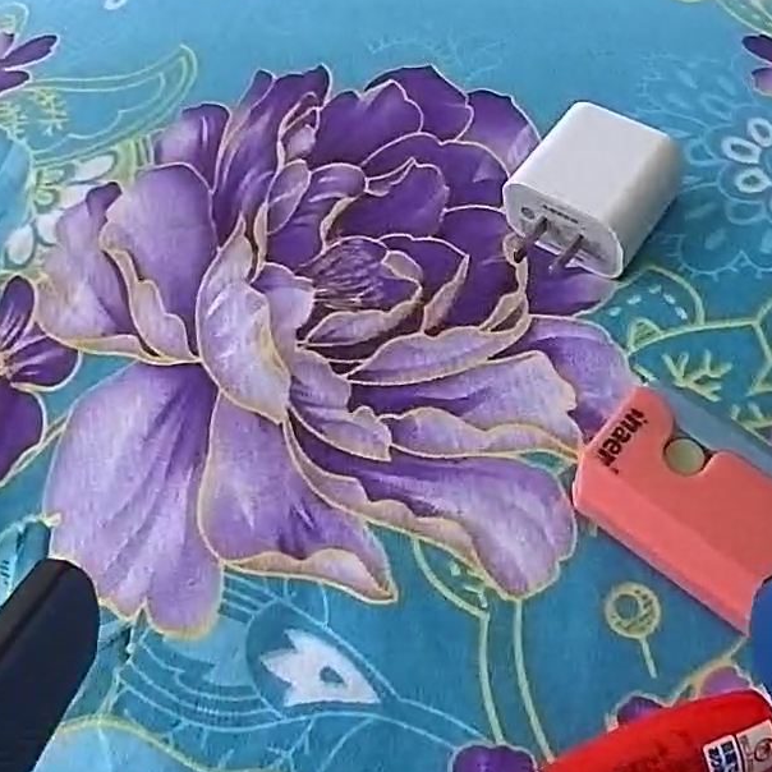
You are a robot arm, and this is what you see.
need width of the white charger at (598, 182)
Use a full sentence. From the image, the width of the white charger at (598, 182) is estimated at 4.3 centimetres.
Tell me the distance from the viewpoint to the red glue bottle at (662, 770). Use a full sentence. From the lens, the red glue bottle at (662, 770) is about 13.5 centimetres away.
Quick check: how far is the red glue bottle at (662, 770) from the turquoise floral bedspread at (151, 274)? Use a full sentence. The turquoise floral bedspread at (151, 274) lies at a distance from the red glue bottle at (662, 770) of about 20.6 centimetres.
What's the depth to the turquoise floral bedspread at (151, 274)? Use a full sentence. Seen from the camera, the turquoise floral bedspread at (151, 274) lies at a depth of 24.6 centimetres.
